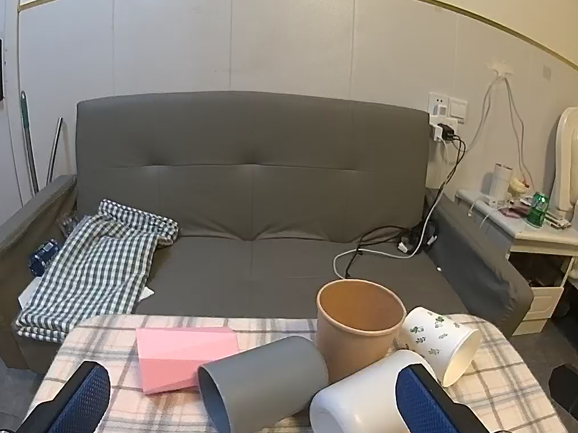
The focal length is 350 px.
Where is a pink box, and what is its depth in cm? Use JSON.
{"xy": [171, 355], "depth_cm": 30.4}
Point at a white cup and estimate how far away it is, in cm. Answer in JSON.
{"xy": [354, 414], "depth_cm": 24.4}
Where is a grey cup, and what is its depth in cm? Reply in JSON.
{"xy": [259, 386], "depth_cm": 26.8}
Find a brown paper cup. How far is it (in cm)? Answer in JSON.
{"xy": [360, 317], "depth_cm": 37.1}
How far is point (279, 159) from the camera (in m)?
1.030
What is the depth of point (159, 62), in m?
0.982
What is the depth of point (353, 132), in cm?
99.9
